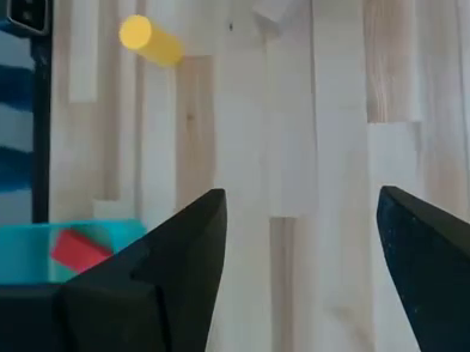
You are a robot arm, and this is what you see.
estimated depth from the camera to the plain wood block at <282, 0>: 358 millimetres.
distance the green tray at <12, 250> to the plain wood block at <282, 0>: 336 millimetres.
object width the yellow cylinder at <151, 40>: 28 millimetres.
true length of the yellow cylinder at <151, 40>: 63 millimetres.
